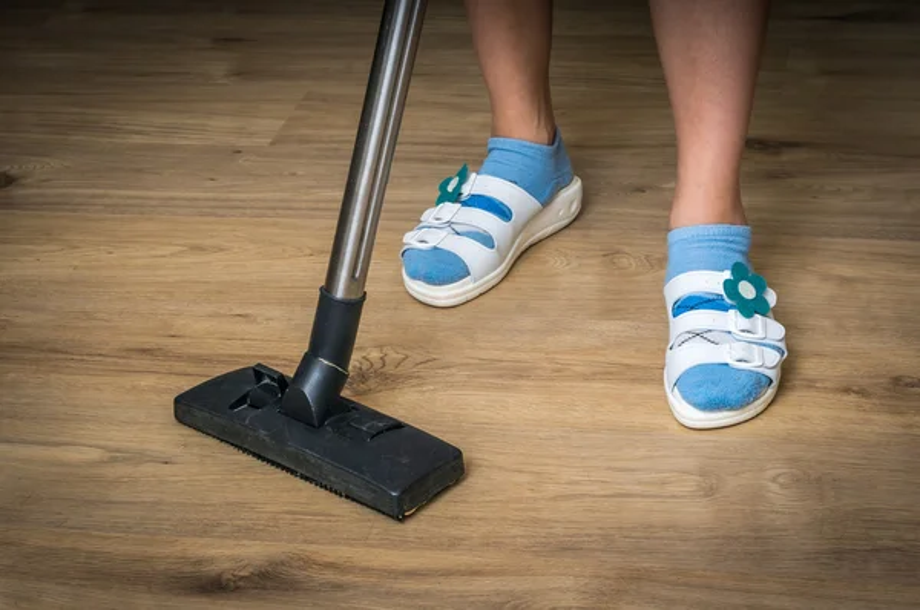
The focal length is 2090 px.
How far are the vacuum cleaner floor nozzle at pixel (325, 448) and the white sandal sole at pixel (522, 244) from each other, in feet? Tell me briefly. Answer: Around 1.4 ft.
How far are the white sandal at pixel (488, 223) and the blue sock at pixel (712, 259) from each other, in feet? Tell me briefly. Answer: Around 0.8 ft.
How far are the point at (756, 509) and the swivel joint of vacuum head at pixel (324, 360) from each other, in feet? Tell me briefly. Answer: Around 1.2 ft.
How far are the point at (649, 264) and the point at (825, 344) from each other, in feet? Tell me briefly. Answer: Around 0.7 ft.
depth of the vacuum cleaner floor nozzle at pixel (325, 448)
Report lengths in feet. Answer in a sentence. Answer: I'd estimate 5.7 ft.
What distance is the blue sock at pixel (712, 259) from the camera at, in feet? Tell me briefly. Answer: 6.2 ft or so.
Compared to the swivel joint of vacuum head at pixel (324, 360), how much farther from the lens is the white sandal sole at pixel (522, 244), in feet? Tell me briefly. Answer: Estimated 1.1 ft.
